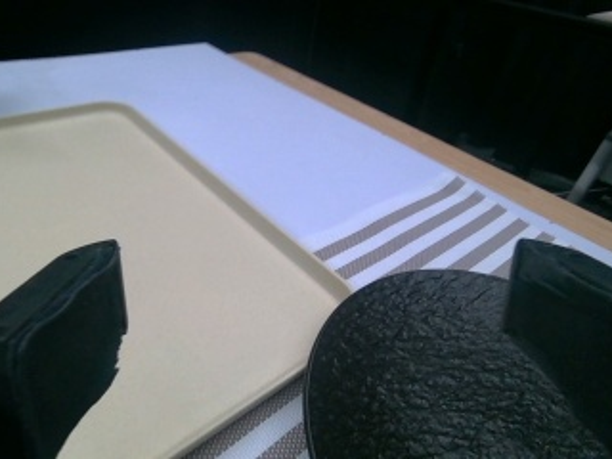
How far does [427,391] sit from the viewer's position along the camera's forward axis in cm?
22.2

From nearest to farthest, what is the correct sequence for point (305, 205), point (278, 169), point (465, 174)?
point (305, 205) → point (278, 169) → point (465, 174)

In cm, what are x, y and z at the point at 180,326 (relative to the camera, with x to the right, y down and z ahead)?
(-7.3, 5.6, 23.7)

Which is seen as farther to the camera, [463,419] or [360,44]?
[360,44]

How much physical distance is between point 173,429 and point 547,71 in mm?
1812

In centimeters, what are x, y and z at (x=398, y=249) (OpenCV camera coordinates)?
(7.1, 1.6, 32.8)

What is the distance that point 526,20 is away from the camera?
107.0cm

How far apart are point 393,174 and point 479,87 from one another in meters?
1.530

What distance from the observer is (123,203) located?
0.320 meters

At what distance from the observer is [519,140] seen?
1.734 metres

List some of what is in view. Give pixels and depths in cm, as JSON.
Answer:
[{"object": "tray", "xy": [14, 192], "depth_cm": 31.1}]

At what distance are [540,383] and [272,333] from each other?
150 millimetres

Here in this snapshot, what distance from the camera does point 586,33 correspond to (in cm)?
98.2

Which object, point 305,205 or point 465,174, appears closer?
point 305,205

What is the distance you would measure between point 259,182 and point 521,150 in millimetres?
1663

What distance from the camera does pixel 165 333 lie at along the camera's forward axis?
23.2 centimetres

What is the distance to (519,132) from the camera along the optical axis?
5.659 feet

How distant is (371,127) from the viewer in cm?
56.0
